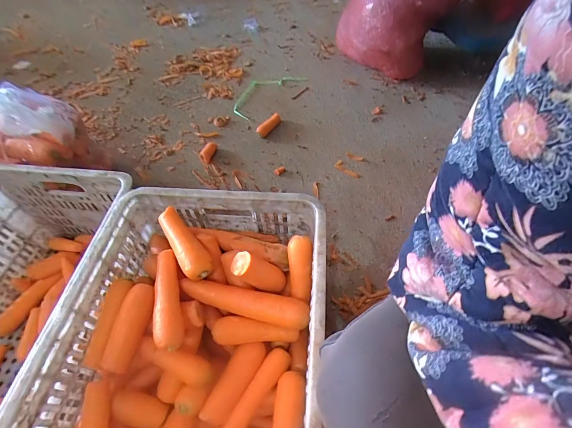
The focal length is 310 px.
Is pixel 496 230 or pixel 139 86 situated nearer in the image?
pixel 496 230

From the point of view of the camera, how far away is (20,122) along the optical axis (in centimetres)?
55.7

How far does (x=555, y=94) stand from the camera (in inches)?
5.34

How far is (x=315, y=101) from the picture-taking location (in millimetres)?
1004

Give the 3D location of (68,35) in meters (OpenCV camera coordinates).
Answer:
(-0.626, -0.515, 0.877)

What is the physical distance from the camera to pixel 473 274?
0.21 metres

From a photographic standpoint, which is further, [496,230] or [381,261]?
[381,261]

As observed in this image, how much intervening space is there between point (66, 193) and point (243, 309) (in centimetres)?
42.3

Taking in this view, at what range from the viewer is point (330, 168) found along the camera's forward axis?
2.902 feet

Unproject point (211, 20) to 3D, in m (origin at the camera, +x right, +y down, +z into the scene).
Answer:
(-0.203, -0.531, 0.834)

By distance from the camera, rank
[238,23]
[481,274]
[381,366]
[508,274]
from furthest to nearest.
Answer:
[238,23] → [381,366] → [481,274] → [508,274]

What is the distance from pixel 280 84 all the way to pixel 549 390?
37.80 inches

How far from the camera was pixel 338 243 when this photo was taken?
75.7 centimetres

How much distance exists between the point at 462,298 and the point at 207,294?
0.36 m

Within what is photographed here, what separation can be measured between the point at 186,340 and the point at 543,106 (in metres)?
0.51

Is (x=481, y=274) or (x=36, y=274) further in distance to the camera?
(x=36, y=274)

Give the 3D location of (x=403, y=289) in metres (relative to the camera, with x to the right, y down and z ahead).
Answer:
(0.099, 0.063, 0.257)

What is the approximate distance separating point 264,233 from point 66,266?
45.1cm

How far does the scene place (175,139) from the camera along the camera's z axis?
89.7 centimetres

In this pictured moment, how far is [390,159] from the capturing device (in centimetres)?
90.8

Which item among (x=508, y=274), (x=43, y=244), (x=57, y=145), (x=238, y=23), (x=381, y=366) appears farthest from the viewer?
(x=238, y=23)

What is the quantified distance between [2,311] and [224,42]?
0.86 metres

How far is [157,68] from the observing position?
0.93 m
